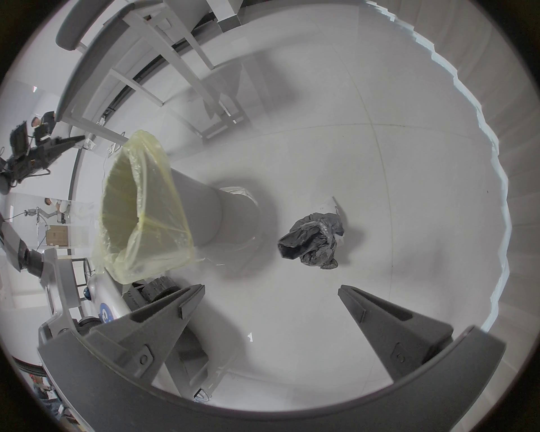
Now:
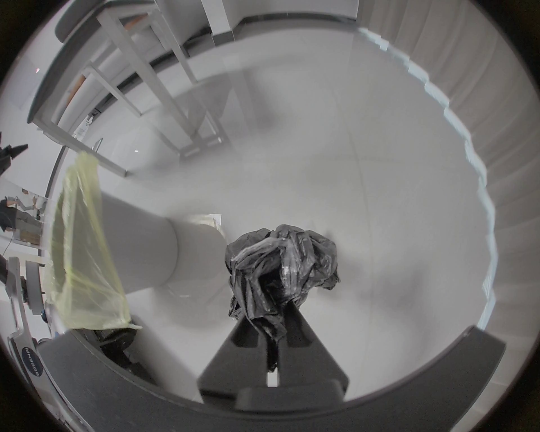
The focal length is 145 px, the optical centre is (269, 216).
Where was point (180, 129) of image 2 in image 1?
[208, 110]
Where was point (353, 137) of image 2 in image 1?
[367, 106]
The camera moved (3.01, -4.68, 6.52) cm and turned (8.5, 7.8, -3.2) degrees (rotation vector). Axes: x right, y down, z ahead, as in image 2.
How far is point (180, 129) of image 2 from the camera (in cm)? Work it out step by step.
Same point in image 1: (208, 110)
Lens distortion: too large to triangulate
Estimated depth ≈ 39.6 cm
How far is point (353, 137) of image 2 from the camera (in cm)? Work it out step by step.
Same point in image 1: (367, 106)
Lens distortion: too large to triangulate
Estimated depth ≈ 31.1 cm
